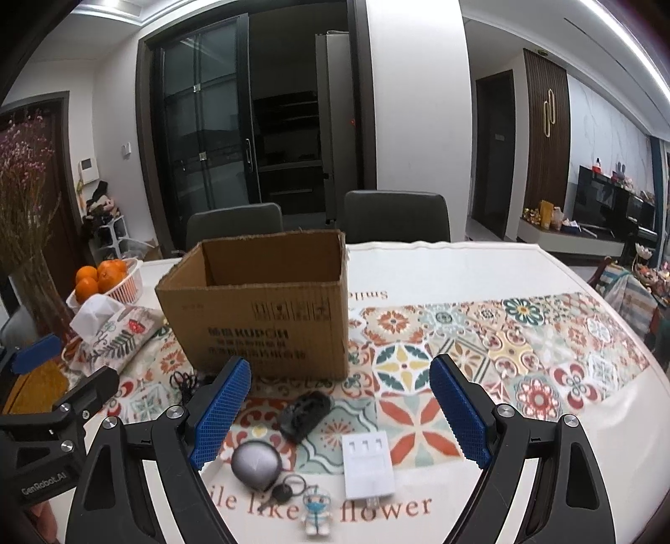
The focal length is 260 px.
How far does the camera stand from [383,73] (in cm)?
102.7

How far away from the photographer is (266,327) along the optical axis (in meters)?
0.273

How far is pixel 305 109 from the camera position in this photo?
7.637ft

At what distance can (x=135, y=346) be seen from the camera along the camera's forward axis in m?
0.344

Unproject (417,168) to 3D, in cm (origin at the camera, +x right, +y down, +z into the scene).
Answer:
(45.1, -68.9, 132.9)

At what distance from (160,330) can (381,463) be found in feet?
1.510

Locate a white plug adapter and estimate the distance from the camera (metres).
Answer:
(367,467), 0.206 metres

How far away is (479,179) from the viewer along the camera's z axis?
3013 millimetres

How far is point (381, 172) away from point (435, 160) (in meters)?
0.339

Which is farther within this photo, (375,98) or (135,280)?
(375,98)

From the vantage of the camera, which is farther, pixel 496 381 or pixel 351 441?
pixel 496 381

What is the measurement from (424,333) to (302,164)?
3040 mm

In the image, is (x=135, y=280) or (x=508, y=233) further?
(x=508, y=233)

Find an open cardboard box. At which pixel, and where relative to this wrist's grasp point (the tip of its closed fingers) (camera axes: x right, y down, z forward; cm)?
(260,309), offset (-8.3, -1.4, 13.0)

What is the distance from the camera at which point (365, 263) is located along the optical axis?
0.611 m

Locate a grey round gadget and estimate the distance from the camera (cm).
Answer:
[256, 463], 20.1 cm

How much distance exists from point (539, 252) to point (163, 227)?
2152 mm

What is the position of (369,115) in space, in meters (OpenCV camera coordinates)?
(0.163, -0.939, 1.167)

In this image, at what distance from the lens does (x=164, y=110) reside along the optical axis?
44.86 inches

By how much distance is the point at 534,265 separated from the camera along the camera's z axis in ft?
1.847

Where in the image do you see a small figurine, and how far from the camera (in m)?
(316, 509), 0.165 m
